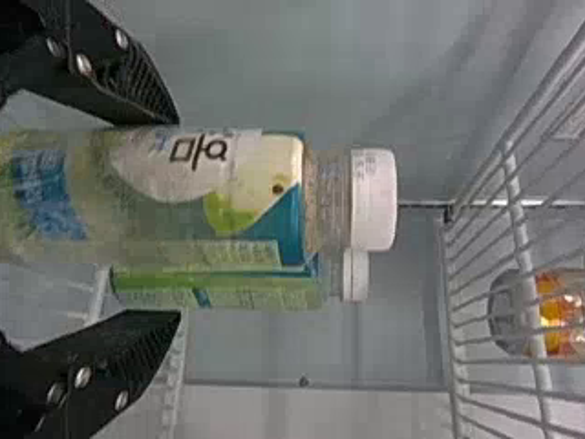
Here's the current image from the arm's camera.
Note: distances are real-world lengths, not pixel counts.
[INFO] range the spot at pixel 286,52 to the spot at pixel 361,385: 33 cm
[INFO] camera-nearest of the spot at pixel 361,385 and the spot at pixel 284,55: the spot at pixel 284,55
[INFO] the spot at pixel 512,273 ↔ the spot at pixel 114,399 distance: 25 cm
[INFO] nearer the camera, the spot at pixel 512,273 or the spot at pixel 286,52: the spot at pixel 286,52
